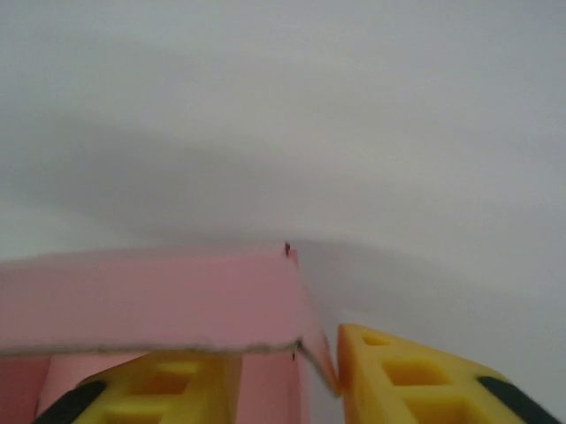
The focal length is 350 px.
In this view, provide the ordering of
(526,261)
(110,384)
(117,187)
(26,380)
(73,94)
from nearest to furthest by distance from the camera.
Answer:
(110,384) → (26,380) → (526,261) → (117,187) → (73,94)

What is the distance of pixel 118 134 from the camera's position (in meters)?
0.311

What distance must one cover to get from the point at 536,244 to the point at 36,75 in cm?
49.1

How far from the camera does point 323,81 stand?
13.52 inches

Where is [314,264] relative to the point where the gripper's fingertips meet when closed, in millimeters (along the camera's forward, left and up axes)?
(136, -18, 0)

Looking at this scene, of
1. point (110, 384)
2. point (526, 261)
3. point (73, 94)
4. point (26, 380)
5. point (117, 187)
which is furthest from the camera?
point (73, 94)

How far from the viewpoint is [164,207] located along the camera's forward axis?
26.2cm

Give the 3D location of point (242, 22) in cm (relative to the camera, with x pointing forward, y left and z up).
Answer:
(41.9, 5.2, 23.1)

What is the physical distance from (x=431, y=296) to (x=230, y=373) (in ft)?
0.545

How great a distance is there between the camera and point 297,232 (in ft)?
0.802

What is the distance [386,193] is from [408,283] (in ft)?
0.236

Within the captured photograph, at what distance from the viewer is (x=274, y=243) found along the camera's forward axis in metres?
0.240

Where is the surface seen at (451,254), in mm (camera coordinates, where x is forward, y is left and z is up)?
(230, -111, -29)

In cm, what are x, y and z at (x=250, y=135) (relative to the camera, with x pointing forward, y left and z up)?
(30.3, 3.0, 6.6)

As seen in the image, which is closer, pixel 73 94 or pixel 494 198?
pixel 494 198

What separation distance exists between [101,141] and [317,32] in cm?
26.5

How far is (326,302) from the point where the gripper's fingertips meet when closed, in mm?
125

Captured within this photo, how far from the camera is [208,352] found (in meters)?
0.076

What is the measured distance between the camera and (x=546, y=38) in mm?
370

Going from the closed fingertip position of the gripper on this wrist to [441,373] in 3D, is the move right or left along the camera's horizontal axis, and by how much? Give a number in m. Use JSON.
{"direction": "right", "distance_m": 0.030}

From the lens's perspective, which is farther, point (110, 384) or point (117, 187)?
point (117, 187)

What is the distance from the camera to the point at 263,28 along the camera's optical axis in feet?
1.341

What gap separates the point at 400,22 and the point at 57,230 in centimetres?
41.3

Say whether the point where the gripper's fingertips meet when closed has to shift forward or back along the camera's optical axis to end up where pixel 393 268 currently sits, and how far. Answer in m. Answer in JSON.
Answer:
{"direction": "forward", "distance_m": 0.132}

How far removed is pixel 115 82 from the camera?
0.358 meters

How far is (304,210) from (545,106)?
0.809 feet
